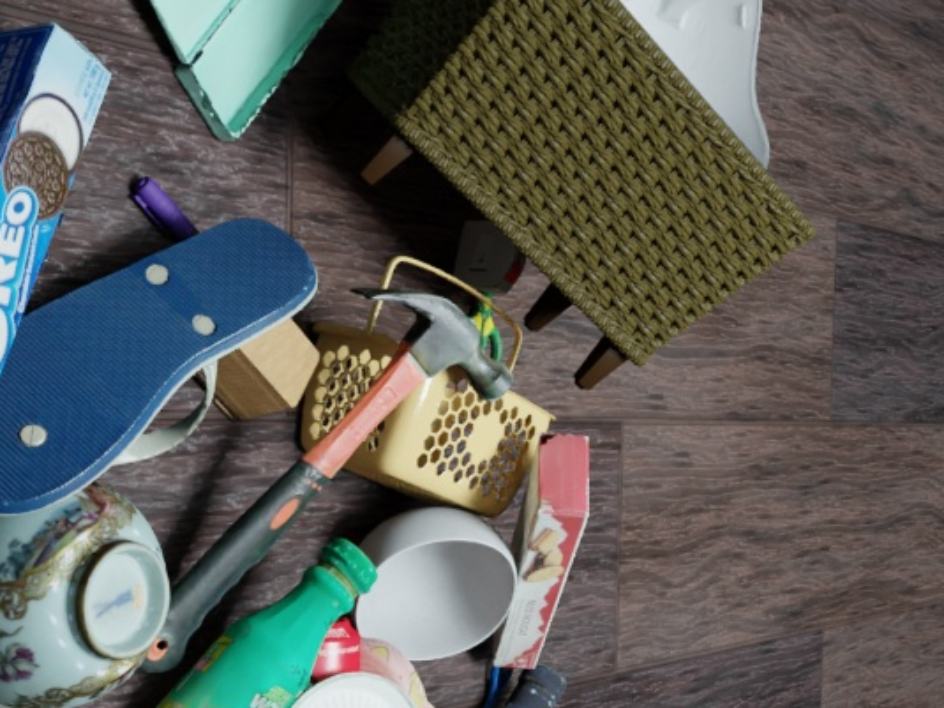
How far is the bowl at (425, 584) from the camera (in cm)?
127.2
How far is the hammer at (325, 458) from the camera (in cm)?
111.7
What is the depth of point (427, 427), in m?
1.19
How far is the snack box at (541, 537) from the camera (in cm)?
130.7
